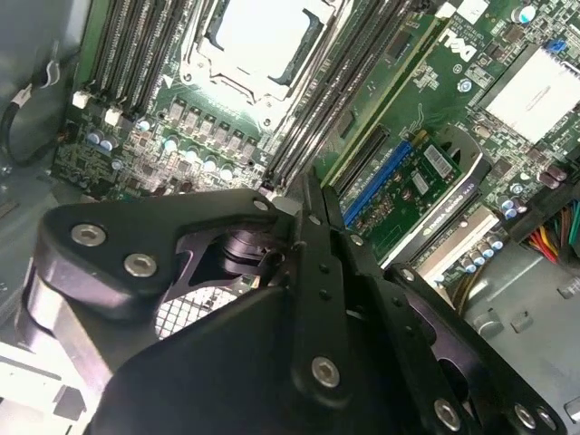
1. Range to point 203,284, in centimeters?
It's about 10cm away.
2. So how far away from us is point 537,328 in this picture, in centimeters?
Somewhere near 23cm.
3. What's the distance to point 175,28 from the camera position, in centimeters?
About 21cm.
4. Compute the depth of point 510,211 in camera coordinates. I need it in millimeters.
Depth: 256mm.
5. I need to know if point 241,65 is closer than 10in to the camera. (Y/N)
Y
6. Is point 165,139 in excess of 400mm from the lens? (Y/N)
N
